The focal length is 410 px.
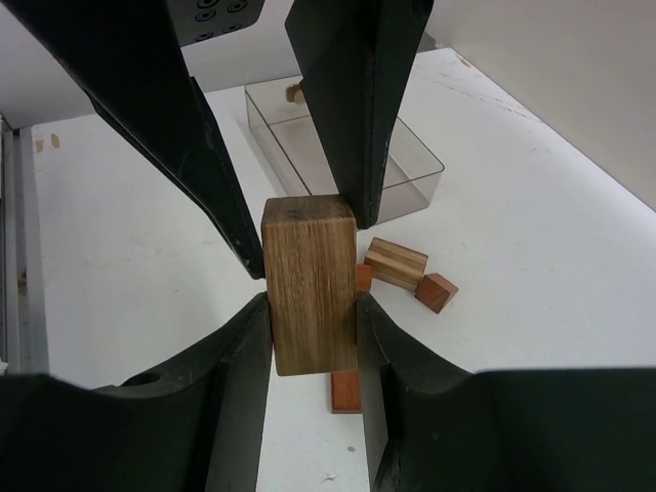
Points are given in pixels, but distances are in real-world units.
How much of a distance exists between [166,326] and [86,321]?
74 millimetres

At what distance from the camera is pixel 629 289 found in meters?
0.437

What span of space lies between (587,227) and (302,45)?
1.590ft

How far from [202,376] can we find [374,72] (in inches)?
3.24

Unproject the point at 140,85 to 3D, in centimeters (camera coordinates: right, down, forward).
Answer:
(-3.5, -3.0, 7.4)

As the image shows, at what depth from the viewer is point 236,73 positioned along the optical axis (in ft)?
2.259

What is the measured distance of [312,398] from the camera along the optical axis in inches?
13.54

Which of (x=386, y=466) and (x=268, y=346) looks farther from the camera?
(x=268, y=346)

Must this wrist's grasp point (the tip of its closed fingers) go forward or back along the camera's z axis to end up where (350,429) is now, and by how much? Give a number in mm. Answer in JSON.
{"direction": "forward", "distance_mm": 181}

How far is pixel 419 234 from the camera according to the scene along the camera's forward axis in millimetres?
465

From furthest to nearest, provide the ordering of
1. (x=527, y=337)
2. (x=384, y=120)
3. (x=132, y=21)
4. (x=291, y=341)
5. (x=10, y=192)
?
(x=10, y=192), (x=527, y=337), (x=291, y=341), (x=384, y=120), (x=132, y=21)

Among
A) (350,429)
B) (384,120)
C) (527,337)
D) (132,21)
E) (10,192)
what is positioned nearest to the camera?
(132,21)

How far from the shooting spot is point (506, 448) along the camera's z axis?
0.107 feet

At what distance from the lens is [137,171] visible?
0.496m

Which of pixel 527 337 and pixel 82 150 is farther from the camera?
pixel 82 150

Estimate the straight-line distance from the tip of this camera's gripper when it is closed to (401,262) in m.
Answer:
0.264

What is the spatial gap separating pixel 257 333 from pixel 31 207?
471mm

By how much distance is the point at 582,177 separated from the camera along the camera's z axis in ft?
1.795

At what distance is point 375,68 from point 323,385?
0.299 m

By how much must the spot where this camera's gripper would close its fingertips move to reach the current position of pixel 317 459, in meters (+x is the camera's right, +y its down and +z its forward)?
(-0.005, 0.146, 0.166)

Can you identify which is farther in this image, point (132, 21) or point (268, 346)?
point (268, 346)

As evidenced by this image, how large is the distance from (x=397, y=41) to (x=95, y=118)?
579 mm

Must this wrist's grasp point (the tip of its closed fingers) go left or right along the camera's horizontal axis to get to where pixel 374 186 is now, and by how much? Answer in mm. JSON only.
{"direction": "right", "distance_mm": 20}

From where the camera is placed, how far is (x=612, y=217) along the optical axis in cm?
50.4

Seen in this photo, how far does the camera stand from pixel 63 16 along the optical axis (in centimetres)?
5.8

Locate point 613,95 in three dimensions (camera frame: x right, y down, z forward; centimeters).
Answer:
(36.8, -19.8, 51.9)

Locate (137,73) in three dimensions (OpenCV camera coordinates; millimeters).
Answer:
(-34, -31, 72)
